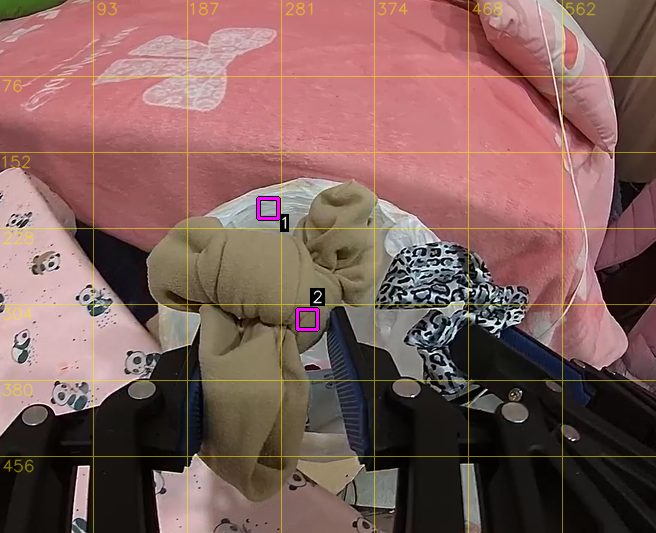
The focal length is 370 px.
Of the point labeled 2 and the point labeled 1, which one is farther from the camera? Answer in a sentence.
It's the point labeled 1.
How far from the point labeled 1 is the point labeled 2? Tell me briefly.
26.4 centimeters or so.
